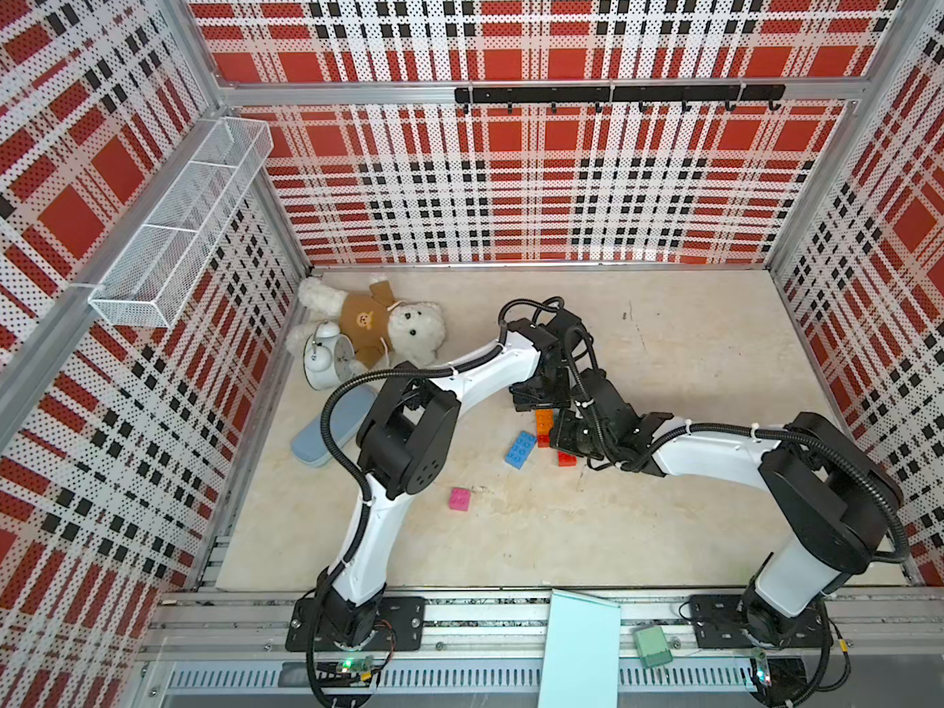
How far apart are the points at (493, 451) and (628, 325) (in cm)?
42.3
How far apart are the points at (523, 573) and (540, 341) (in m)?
0.39
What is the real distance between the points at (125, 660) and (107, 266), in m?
0.56
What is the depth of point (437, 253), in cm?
127.2
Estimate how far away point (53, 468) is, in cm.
60.3
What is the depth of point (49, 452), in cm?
59.7
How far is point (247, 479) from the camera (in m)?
0.92
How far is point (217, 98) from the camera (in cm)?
90.2
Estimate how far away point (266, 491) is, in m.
0.89
